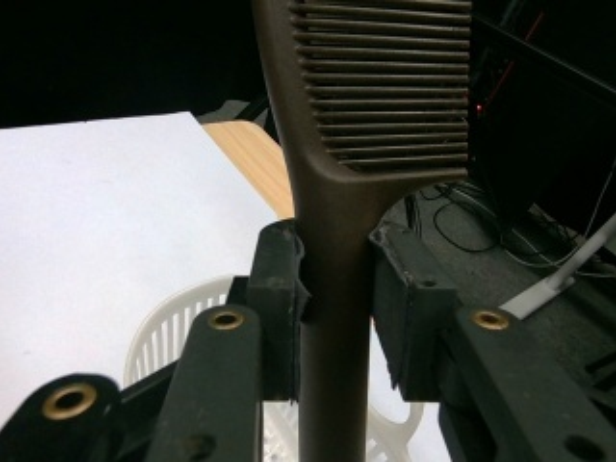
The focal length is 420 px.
- How far away does the brown comb at pixel 374,106 sit from the point where this was shot? No need to be exact. Answer in a sentence.
- I'd say 9 centimetres.
- Estimate how far from the lens the surface at 487,70 is. No need to be exact. Tell me briefly.
- Looks like 167 centimetres.
- I'd like the distance from the camera to the surface at 441,79. No need to be exact. Answer in a sentence.
- The camera is 9 centimetres from the surface at 441,79.
- Taking 400 centimetres as the threshold, is the surface at 524,247 beyond it from the camera?
- no
- What's the camera depth reading for the surface at 62,318? No need to be exact. Answer in a sentence.
- It's roughly 28 centimetres from the lens.
